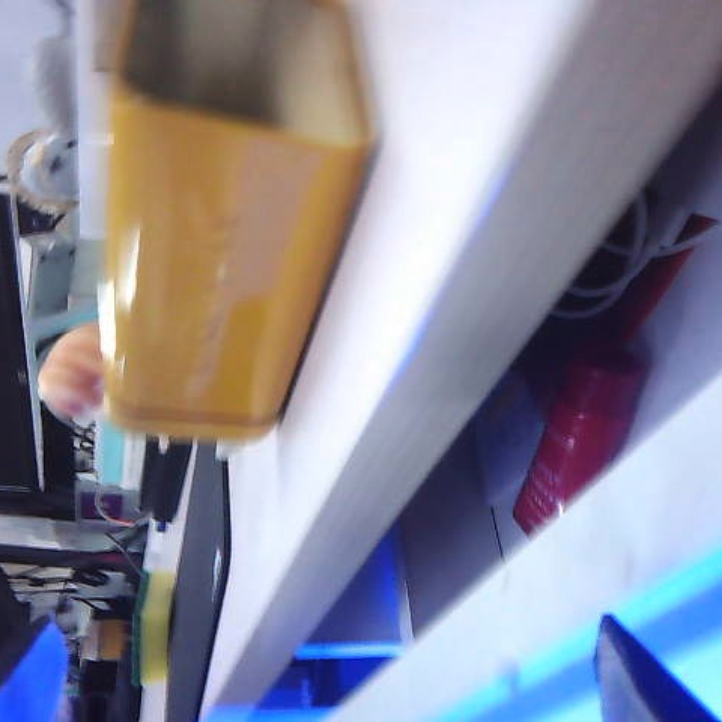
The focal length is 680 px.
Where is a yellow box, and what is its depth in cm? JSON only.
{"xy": [241, 127], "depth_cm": 14.1}
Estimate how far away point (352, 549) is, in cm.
19.6
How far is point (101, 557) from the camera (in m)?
1.447
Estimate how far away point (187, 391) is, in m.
0.212
